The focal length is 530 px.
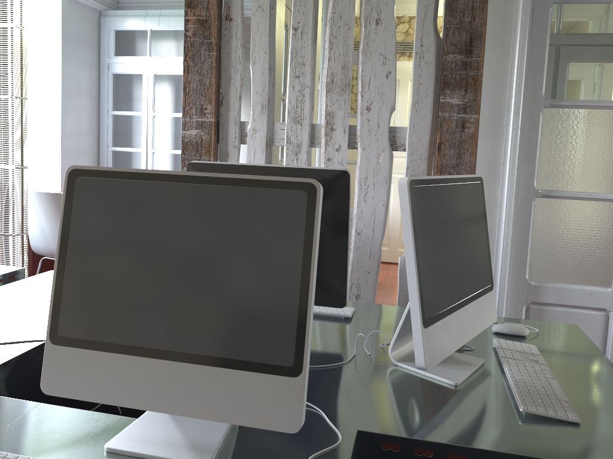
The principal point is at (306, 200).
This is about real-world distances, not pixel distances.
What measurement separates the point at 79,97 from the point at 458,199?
563cm

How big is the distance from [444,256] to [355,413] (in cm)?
41

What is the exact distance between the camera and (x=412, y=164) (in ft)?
8.34

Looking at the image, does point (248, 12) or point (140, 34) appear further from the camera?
point (140, 34)

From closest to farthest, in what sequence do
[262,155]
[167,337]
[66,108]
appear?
[167,337] < [262,155] < [66,108]

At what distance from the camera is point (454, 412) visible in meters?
1.11

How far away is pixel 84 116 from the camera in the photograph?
6119 millimetres

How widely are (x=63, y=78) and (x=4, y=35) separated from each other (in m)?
2.92

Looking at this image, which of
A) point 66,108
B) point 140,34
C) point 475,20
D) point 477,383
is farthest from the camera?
point 140,34

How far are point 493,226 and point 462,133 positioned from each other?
1.49 feet

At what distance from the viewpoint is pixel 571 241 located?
8.00 ft

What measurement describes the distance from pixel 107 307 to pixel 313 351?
630 millimetres

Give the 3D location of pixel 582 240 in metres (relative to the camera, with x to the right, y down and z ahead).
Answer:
(1.26, 0.19, 2.43)

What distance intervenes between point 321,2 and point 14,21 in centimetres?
212

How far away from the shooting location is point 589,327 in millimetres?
2449

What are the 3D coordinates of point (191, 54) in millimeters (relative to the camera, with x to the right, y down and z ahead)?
(-580, -736, 2683)

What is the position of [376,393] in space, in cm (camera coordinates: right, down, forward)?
(16, 43, 118)

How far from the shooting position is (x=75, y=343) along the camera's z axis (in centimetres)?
95

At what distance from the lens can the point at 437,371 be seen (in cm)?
129

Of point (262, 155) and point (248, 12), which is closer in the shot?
point (262, 155)

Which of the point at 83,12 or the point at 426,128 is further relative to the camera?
the point at 83,12

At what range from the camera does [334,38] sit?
8.42 ft

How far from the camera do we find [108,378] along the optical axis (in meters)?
0.93
